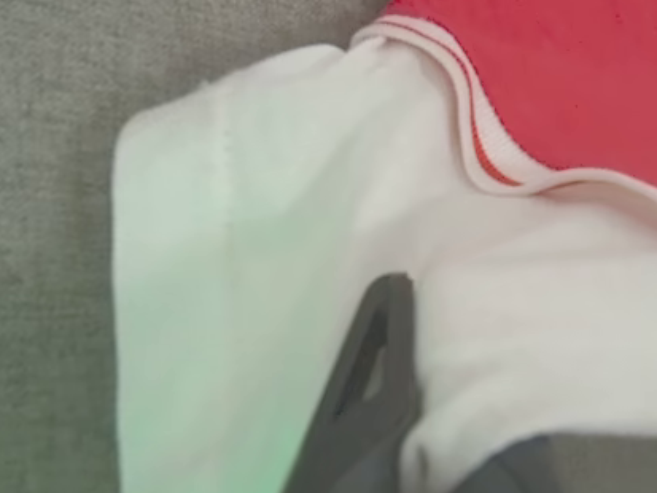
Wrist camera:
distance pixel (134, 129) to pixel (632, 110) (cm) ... 13
